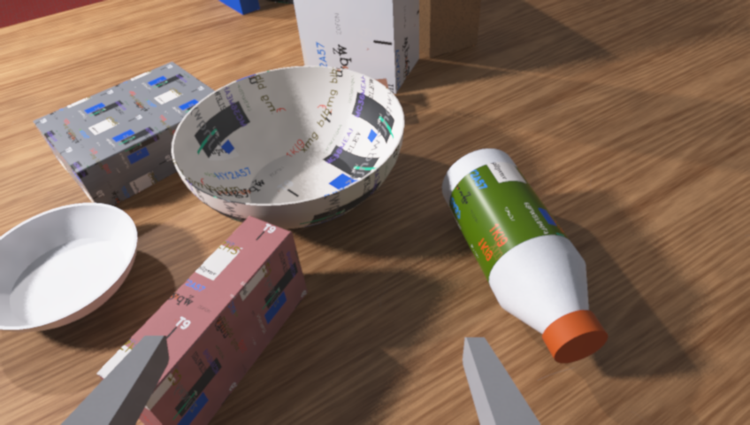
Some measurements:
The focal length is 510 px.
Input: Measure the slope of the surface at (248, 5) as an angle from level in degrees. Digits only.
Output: 90
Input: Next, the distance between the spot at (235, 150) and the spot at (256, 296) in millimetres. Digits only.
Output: 169
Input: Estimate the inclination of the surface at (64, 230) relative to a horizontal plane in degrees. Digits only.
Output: 50
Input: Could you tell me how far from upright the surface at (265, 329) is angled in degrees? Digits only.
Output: 0
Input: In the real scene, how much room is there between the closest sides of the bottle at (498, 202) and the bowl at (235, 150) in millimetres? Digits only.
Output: 35
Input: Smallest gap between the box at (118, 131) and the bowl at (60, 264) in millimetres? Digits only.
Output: 18
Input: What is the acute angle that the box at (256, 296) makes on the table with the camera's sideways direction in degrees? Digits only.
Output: 61
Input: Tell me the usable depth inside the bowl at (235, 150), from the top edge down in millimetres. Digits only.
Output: 56
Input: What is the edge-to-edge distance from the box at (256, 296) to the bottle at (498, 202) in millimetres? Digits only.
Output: 107
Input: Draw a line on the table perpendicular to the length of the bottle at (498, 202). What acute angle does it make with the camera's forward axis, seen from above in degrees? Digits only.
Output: 76
